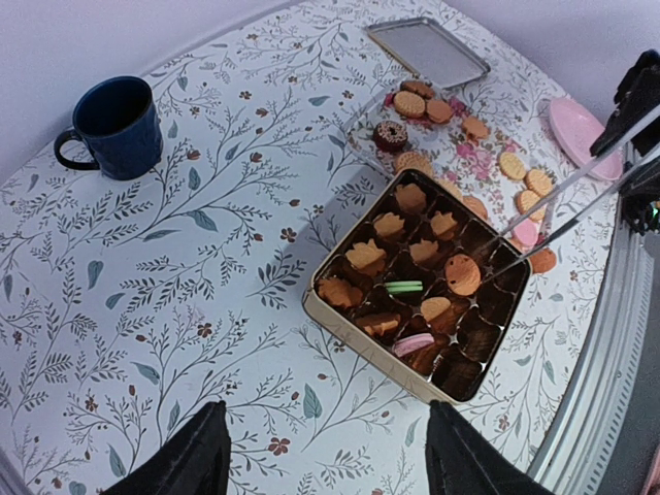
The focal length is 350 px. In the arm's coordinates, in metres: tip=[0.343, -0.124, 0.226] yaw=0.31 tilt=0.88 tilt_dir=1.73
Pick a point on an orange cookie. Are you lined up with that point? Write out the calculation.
Orange cookie: pixel (463, 274)
Spot straight below the gripper: (283, 401)
Gap right in the picture ≈ 0.164 m
Gap up in the picture ≈ 0.112 m
Picture right, in the arm's axes = (cos(yaw), sin(yaw)) = (cos(0.31), sin(0.31)) = (0.952, 0.305)
Picture up, in the arm's axes = (-sin(yaw), cos(yaw)) = (-0.305, 0.952)
Move = gap right · picture right + gap up · picture up = 0.164 · (0.952, 0.305) + 0.112 · (-0.305, 0.952) = (0.122, 0.157) m
Target = tip + move = (0.343, -0.124) + (0.122, 0.157) = (0.465, 0.033) m
Distance to move = √(0.122² + 0.157²) = 0.199 m
Lined up (within 0.02 m)? 0.199 ≥ 0.02, so no
